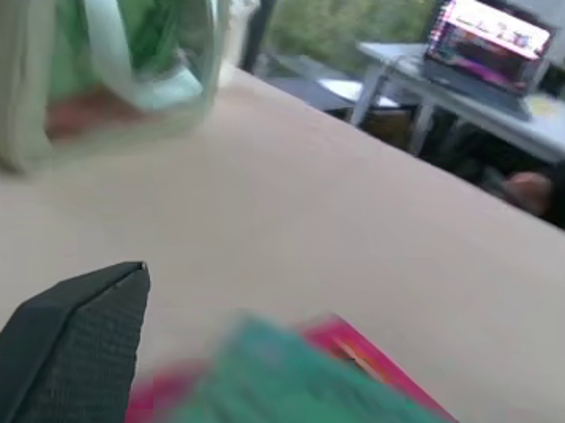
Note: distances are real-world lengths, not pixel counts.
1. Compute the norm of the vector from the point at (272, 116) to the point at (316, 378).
The straight-line distance between the point at (272, 116) and the point at (316, 378) is 48.4 cm.
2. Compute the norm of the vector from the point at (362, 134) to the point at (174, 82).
The straight-line distance between the point at (362, 134) and the point at (174, 82) is 32.9 cm.
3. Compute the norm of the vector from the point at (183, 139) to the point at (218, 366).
The straight-line distance between the point at (183, 139) and the point at (218, 366) is 35.2 cm.
